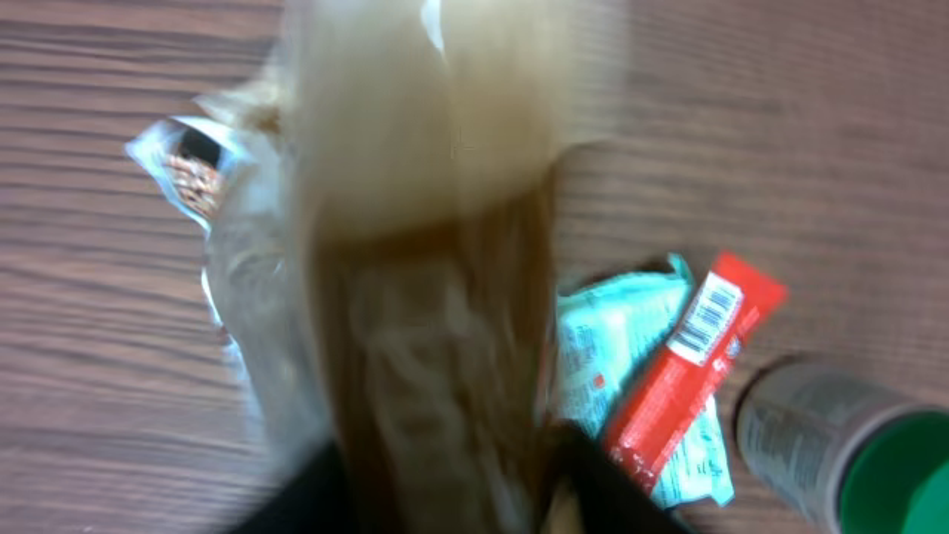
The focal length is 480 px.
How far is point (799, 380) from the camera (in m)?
0.217
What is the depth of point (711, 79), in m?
0.212
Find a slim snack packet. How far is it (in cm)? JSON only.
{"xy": [739, 295], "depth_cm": 20.0}
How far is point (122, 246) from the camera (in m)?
0.194
